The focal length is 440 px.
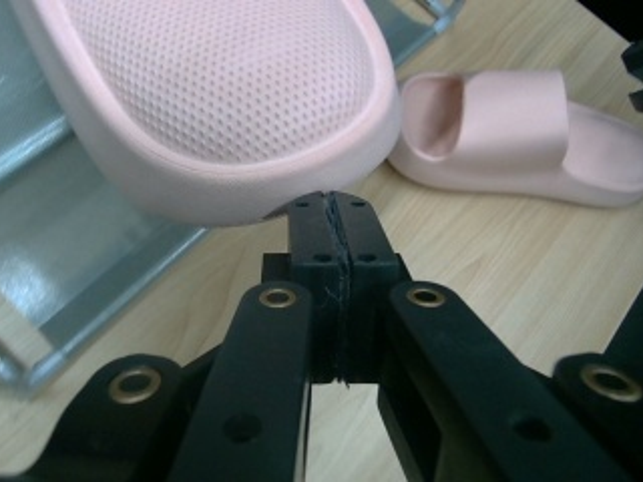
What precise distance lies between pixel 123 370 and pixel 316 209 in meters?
0.07

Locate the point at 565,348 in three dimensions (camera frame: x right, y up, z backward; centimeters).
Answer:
(19.2, -8.5, -35.4)

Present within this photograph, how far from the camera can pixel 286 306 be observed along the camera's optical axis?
3.01 inches

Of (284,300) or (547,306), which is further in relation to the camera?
(547,306)

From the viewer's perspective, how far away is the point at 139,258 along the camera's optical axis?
30.2cm

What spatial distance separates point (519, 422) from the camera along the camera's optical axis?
54 mm

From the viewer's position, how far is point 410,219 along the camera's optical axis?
361mm

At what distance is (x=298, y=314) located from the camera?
0.07 m

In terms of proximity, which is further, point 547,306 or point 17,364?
point 547,306

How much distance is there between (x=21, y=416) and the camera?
0.26 m

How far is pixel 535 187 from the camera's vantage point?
0.38 metres

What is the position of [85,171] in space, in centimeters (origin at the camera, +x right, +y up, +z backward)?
(-17.6, 5.2, -31.4)

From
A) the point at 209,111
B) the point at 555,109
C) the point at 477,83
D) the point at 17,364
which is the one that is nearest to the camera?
the point at 209,111

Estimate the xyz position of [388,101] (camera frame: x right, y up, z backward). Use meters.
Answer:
(0.025, 0.052, -0.163)

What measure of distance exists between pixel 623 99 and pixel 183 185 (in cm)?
50.3

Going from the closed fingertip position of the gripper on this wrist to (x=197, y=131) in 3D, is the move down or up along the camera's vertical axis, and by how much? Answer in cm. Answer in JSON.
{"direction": "up", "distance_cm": 2.8}

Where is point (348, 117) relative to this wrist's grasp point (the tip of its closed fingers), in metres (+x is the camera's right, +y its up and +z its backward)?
(0.010, 0.038, -0.042)

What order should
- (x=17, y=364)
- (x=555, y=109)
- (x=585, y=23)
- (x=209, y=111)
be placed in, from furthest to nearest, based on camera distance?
1. (x=585, y=23)
2. (x=555, y=109)
3. (x=17, y=364)
4. (x=209, y=111)

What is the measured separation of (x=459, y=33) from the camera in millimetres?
444

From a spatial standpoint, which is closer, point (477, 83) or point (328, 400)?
point (328, 400)

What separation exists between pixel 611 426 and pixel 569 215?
391mm

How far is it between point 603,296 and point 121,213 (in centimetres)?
39.4

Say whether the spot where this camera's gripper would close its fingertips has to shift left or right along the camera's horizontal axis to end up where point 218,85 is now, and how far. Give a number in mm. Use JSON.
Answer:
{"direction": "left", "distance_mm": 31}

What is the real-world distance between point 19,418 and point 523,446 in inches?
12.03

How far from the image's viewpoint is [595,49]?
479 mm

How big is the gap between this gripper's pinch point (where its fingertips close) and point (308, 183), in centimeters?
3.9

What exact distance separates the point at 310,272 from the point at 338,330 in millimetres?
14
